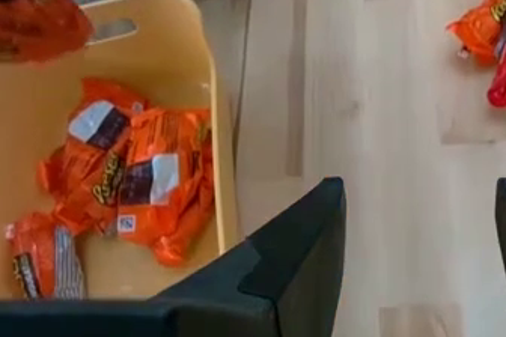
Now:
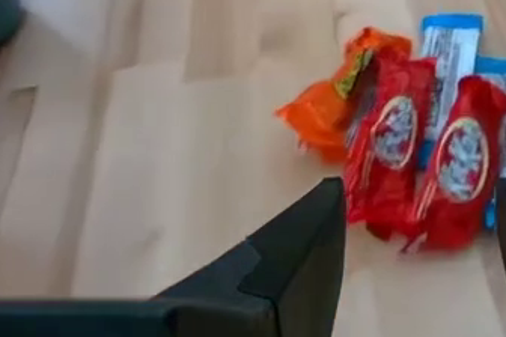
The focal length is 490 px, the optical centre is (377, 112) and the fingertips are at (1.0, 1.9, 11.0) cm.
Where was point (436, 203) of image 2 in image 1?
out of view
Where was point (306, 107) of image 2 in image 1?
[468, 25]
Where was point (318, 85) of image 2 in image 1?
[476, 9]
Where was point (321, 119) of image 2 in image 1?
[479, 34]
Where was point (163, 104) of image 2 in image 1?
[350, 15]
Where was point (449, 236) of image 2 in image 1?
out of view
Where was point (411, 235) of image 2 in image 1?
out of view
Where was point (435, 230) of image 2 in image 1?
out of view
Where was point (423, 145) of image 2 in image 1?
out of view
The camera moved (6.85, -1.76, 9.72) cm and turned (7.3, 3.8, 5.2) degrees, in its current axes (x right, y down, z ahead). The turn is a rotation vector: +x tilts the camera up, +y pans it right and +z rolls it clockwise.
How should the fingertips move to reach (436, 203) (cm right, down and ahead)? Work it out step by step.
In image 1: out of view, so can't triangulate
Estimated depth ≈ 19.4 cm
Right of the camera = (x − centre x) × depth ÷ focal length = (436 − 377) × 19.4 ÷ 490 = 2.3 cm
Down from the camera = (y − centre y) × depth ÷ focal length = (203 − 112) × 19.4 ÷ 490 = 3.6 cm
From the fingertips = (right, down, depth) − fingertips = (2.3, 3.6, 19.4) − (1.0, 1.9, 11.0) = (1.3, 1.7, 8.4) cm
Between the fingers? no
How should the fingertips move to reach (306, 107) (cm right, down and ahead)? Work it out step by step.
In image 1: (468, 25)
Lens distortion: small
With the camera's turn undone = (468, 25) rotated by (-7.3, -3.8, -5.2) degrees = (428, 83)
Parallax in x = 428 − 306 = 122 px
Pixels from centre = 428 − 377 = 51 px
Depth = (focal length × move right − pixels from centre × move ahead) ÷ parallax = (490 × 6.85 − 51 × 9.72) ÷ 122 = (3356.5 − 495.72) ÷ 122 = 2860.78 ÷ 122 = 23.4 cm
Right of the camera = (x − centre x) × depth ÷ focal length = (306 − 377) × 23.4 ÷ 490 = -3.4 cm
Down from the camera = (y − centre y) × depth ÷ focal length = (107 − 112) × 23.4 ÷ 490 = -0.2 cm
From the fingertips = (right, down, depth) − fingertips = (-3.4, -0.2, 23.4) − (1.0, 1.9, 11.0) = (-4.4, -2.1, 12.4) cm
Between the fingers? no
